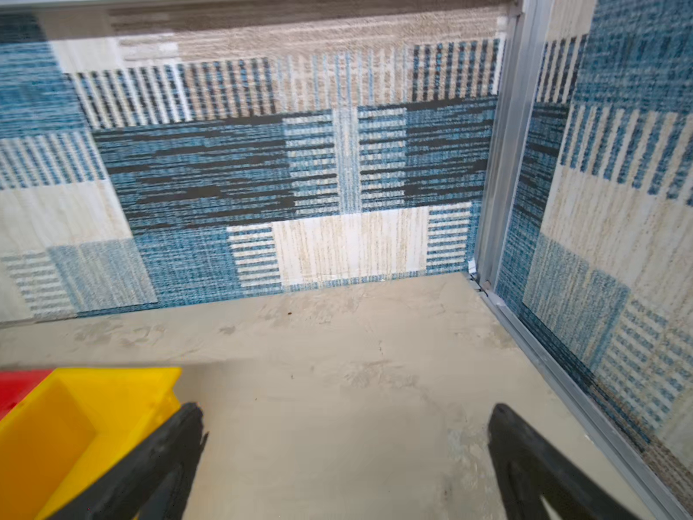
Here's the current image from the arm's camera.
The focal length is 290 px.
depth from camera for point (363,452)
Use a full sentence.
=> Point (363,452) appears at a camera distance of 26.8 cm.
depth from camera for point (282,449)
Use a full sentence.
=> Point (282,449) appears at a camera distance of 27.4 cm.
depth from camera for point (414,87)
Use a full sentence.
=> Point (414,87) appears at a camera distance of 39.2 cm.
